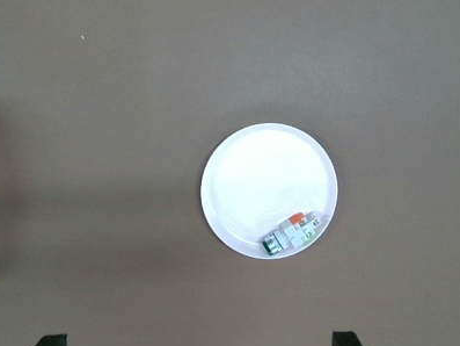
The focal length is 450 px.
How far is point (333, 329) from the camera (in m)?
0.644
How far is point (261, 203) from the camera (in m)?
0.619
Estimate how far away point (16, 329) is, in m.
0.637
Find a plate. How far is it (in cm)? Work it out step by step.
Location: (269, 173)
Edge pixels: (201, 191), (336, 191)
Size in pixels = 336 - 201 = 135 px
Actual size ~ 18.3 cm
Depth = focal length * actual size / size in pixels = 450 * 18.3 / 135 = 61.0 cm
